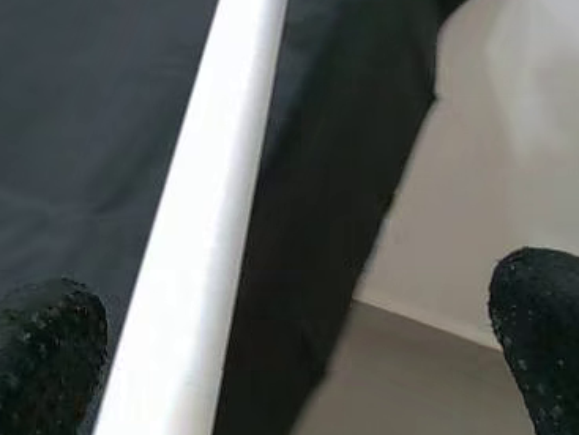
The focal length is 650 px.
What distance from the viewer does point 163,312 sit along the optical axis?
0.700ft

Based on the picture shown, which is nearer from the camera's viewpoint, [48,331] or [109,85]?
[48,331]

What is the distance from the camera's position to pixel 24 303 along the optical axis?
82mm

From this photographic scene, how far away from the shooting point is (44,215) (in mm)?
265

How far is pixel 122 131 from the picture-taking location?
296 mm

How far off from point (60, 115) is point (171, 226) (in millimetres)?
110

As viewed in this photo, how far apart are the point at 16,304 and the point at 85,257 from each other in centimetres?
17.1

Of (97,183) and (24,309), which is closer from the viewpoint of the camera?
(24,309)

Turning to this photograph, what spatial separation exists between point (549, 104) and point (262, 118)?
567mm

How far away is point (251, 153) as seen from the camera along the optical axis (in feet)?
0.863

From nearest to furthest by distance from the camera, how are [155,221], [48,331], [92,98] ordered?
[48,331] → [155,221] → [92,98]

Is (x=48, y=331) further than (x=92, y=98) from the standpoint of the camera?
No

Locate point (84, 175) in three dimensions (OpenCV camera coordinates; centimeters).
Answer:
(-9.0, -1.8, 27.9)

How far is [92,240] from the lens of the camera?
0.828ft

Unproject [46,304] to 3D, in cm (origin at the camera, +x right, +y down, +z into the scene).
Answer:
(-3.2, 1.2, 8.3)

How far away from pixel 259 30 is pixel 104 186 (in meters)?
0.098

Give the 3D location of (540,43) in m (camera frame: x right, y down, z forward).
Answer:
(0.262, -0.182, 0.693)

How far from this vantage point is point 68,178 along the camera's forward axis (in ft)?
0.915

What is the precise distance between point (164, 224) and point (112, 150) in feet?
0.214

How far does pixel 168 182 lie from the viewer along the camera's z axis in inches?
10.24

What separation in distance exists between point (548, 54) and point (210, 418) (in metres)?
0.627

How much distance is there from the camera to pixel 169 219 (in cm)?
24.3

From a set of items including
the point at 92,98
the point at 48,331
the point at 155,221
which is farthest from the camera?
the point at 92,98
